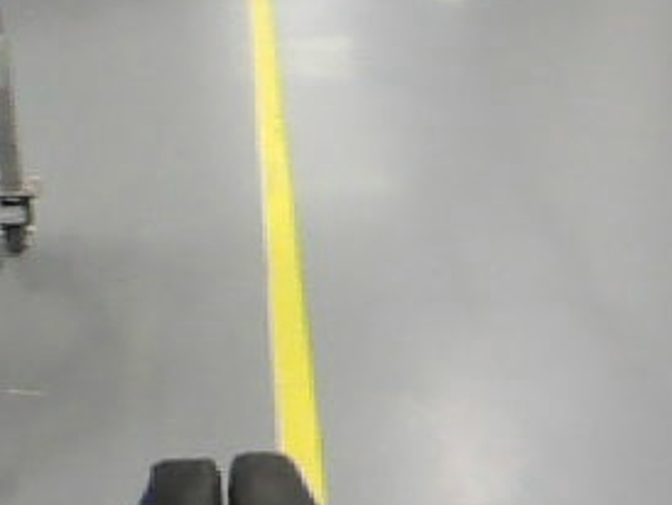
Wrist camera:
Prompt: quick q: the spot at <504, 121> under 5.4 metres from the cam? (Y/N)
Response: Y.

Prompt: Of the spot at <226, 415> and the spot at <477, 18>, is the latter farther from the camera? (Y/N)
Response: Y.

Prompt: distance camera the spot at <589, 172>
Response: 2.46 metres.

Prompt: Checking: how far is the spot at <231, 243> from the spot at <226, 415>?
Response: 0.52 metres.

Prompt: Is the spot at <231, 243> more in the foreground than the spot at <221, 364>? (Y/N)
Response: N.

Prompt: Please give distance of the spot at <15, 310> from the spot at <589, 172>.
Response: 1.17 metres.

Prompt: The spot at <477, 18> to the spot at <504, 121>, how far?
Response: 0.74 metres.

